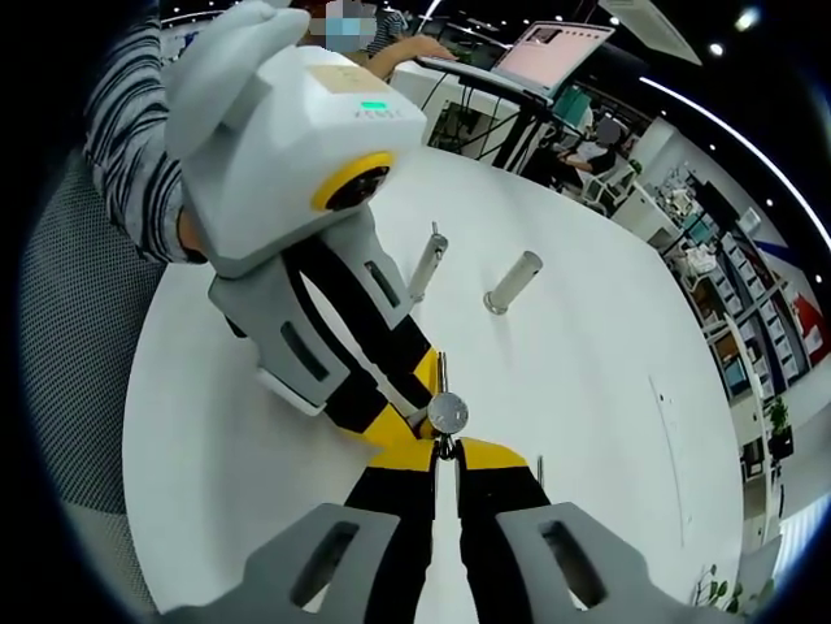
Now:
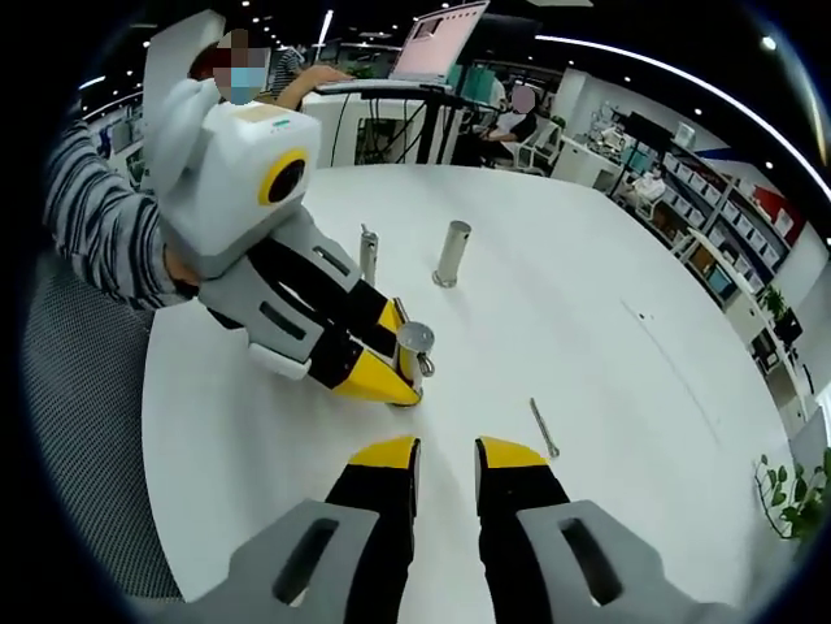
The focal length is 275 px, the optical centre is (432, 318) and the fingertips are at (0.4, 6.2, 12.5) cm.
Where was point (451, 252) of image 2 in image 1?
[513, 281]
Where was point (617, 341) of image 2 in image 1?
[633, 418]
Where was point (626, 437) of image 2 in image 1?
[608, 514]
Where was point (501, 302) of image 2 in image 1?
[544, 347]
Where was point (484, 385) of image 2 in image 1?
[504, 431]
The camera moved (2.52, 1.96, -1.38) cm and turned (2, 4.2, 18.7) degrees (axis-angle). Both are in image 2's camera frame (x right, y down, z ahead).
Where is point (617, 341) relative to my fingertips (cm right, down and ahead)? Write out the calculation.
Same point in image 1: (633, 418)
Lens distortion: too large to triangulate
Depth by eye ≈ 27.4 cm
Right of the camera ≈ 22.0 cm
Down from the camera ≈ 2.7 cm
Offset = (right, down, depth) - fingertips = (22.0, 2.7, 27.4) - (0.4, 6.2, 12.5) = (21.6, -3.5, 14.9) cm
Between the fingers? no
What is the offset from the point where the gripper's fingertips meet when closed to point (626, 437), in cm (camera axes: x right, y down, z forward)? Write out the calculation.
Same point in image 1: (608, 514)
Lens distortion: too large to triangulate
Depth by eye ≈ 19.0 cm
Right of the camera ≈ 17.9 cm
Down from the camera ≈ 11.0 cm
Offset = (right, down, depth) - fingertips = (17.9, 11.0, 19.0) - (0.4, 6.2, 12.5) = (17.5, 4.8, 6.5) cm
Between the fingers? no
